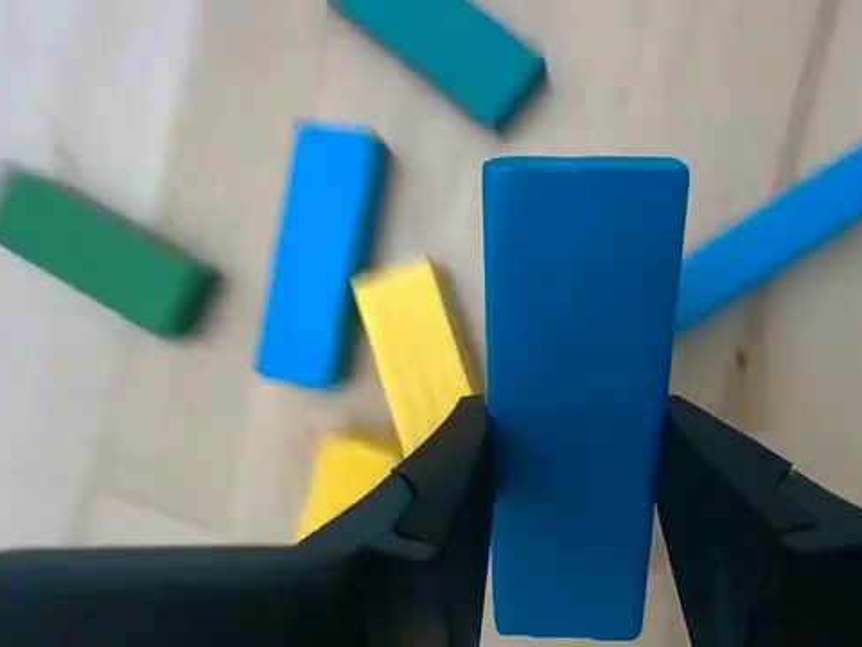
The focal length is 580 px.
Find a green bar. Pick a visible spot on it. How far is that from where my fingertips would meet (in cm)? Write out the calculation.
Where the fingertips would meet: at (557, 430), depth ≈ 11.0 cm
Green bar: at (96, 275), depth ≈ 17.7 cm
Forward = object depth − fingertip depth = 17.7 − 11.0 = 6.7 cm
Right of the fingertips ≈ -13.5 cm
Down from the fingertips ≈ -3.5 cm
Distance = √(forward² + right² + down²) = √(6.7² + (-13.5)² + (-3.5)²) = 15.5 cm
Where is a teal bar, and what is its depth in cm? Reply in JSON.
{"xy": [442, 53], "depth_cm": 16.1}
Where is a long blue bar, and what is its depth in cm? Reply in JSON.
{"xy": [580, 432], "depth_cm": 9.4}
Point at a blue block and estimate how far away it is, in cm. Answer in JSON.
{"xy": [322, 252], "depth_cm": 16.6}
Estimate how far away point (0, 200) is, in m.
0.18
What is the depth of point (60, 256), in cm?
17.9
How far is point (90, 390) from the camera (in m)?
0.19
